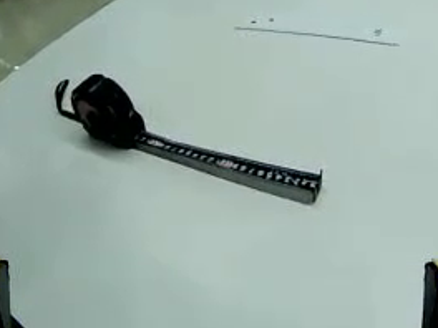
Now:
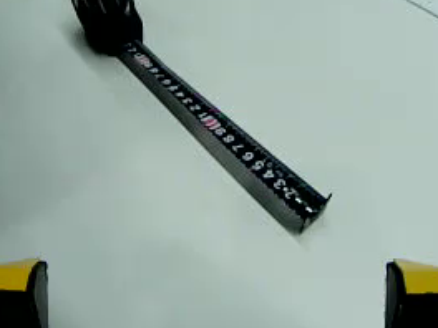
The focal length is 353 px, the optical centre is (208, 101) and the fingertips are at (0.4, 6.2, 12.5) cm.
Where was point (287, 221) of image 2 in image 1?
[302, 199]
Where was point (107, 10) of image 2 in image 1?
[116, 115]
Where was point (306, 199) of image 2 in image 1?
[309, 180]
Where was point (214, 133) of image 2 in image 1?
[232, 169]
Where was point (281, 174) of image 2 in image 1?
[286, 174]
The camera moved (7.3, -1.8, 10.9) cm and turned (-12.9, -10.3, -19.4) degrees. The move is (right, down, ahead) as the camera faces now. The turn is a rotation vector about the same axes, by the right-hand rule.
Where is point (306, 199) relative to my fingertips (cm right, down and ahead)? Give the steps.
Same point in image 1: (309, 180)
Lens distortion: small
Corrected for the turn = (309, 180) rotated by (12.9, 10.3, 19.4) degrees = (356, 143)
Disparity in y = 143 - 199 = -56 px
Pixels from centre = 143 - 101 = 42 px
Depth = (focal length * move down - pixels from centre * move ahead) / disparity = (353 * (-1.8) - 42 * 10.9) / (-56) = (-635.4 - 457.8) / (-56) = -1093.2 / (-56) = 19.5 cm
Right of the camera ~ 5.7 cm
Down from the camera ~ 5.7 cm
Offset = (right, down, depth) - fingertips = (5.7, 5.7, 19.5) - (0.4, 6.2, 12.5) = (5.3, -0.5, 7.0) cm
Is that point where the fingertips would close? no
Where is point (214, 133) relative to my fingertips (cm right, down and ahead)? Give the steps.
Same point in image 1: (232, 169)
Lens distortion: small
Corrected for the turn = (232, 169) rotated by (12.9, 10.3, 19.4) degrees = (284, 106)
Disparity in x = 284 - 214 = 70 px
Pixels from centre = 284 - 208 = 76 px
Depth = (focal length * move right - pixels from centre * move ahead) / disparity = (353 * 7.3 - 76 * 10.9) / 70 = (2576.9 - 828.4) / 70 = 1748.5 / 70 = 25.0 cm
Right of the camera = (x - centre x) * depth / focal length = (214 - 208) * 25.0 / 353 = 0.4 cm
Down from the camera = (y - centre y) * depth / focal length = (133 - 101) * 25.0 / 353 = 2.3 cm
Offset = (right, down, depth) - fingertips = (0.4, 2.3, 25.0) - (0.4, 6.2, 12.5) = (0.0, -3.9, 12.5) cm
Is that point where the fingertips would close? no
